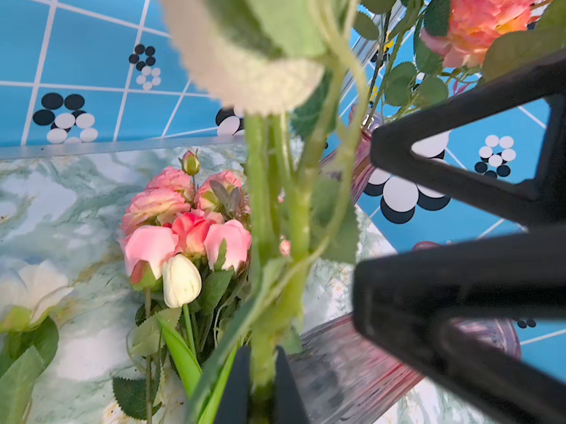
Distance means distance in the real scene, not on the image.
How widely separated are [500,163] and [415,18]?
448mm

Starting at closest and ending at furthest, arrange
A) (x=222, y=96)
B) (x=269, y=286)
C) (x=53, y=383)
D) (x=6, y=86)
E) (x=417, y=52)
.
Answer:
1. (x=222, y=96)
2. (x=269, y=286)
3. (x=53, y=383)
4. (x=417, y=52)
5. (x=6, y=86)

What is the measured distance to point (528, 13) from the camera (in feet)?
0.820

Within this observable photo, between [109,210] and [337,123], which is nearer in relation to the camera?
[337,123]

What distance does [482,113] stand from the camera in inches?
4.65

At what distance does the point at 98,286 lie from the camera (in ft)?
1.090

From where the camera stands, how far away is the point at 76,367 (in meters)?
0.281

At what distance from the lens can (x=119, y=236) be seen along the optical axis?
0.379 m

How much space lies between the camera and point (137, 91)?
461 mm

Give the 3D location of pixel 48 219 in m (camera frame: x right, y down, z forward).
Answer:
(-0.270, 0.007, 0.342)

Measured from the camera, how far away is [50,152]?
399 mm

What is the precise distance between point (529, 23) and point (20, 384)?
1.498ft

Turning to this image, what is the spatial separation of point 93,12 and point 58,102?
0.126 meters

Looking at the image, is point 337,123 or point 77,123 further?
point 77,123

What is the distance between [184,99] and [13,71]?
0.810ft

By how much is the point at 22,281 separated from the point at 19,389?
0.074 metres

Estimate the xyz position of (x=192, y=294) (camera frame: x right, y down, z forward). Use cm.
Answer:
(-8.9, 7.4, 31.0)

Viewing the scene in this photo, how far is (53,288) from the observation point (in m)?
0.261

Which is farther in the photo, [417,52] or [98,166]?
[98,166]

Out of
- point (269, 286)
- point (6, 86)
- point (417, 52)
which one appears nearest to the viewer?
point (269, 286)

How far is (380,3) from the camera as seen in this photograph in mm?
291

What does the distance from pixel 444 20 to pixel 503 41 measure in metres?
0.048

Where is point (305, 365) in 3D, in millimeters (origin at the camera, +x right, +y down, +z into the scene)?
(23, 158, 372)
